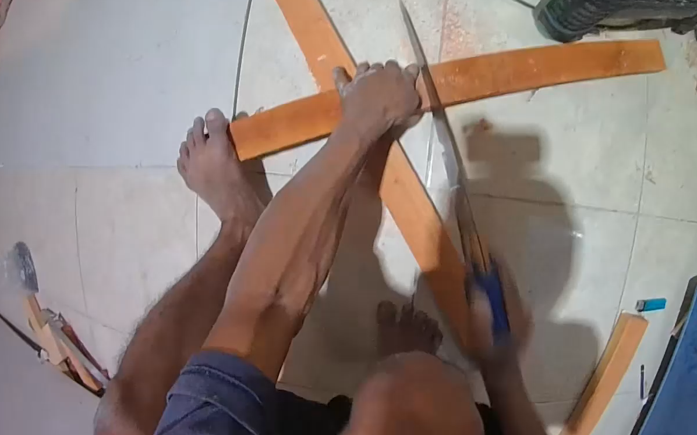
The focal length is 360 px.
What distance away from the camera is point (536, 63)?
0.44m

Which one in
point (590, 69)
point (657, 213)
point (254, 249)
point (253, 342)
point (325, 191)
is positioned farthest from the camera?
point (657, 213)

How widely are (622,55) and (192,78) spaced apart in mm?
766

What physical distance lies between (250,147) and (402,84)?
0.23m

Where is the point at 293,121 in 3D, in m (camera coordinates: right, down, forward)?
(-0.081, -0.136, 0.496)

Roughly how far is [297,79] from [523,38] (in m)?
0.39

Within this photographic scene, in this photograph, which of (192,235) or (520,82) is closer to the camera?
(520,82)

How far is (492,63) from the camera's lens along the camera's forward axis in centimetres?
44.9

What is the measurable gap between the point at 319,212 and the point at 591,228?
0.48 metres

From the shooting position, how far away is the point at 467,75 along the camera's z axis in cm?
46.0

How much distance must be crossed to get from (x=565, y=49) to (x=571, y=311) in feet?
1.48

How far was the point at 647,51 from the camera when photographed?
0.41 meters

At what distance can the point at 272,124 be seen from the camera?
19.67 inches

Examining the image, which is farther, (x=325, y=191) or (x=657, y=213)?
(x=657, y=213)

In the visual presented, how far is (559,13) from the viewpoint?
39.9 cm

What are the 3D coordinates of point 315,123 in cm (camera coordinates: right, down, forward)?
(-4.9, -13.1, 49.0)

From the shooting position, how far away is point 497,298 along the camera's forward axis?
362 millimetres

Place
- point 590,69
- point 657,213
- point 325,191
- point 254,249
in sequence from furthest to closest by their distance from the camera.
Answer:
point 657,213 → point 590,69 → point 325,191 → point 254,249

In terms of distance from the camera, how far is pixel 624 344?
48.4cm

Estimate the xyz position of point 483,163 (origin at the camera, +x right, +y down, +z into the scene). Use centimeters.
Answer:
(21.0, -8.5, 52.5)

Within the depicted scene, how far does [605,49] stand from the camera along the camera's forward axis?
41.9 centimetres

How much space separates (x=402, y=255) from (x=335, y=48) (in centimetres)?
34.5

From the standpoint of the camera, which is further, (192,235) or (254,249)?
(192,235)
